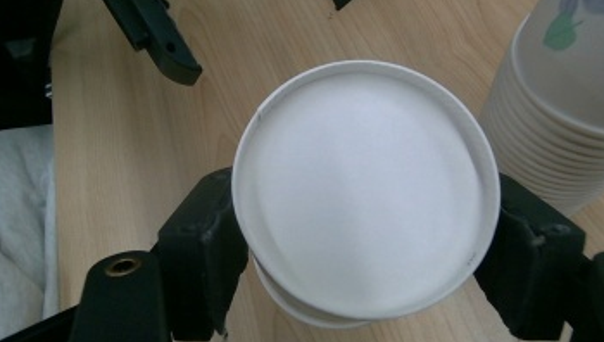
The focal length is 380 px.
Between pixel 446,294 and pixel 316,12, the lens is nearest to pixel 446,294.
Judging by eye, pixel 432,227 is 74 mm from the camera.
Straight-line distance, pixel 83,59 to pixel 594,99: 370 mm.
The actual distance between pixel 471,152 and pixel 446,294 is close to 29 mm.
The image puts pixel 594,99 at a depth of 117 mm.
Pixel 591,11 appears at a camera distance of 104 mm.
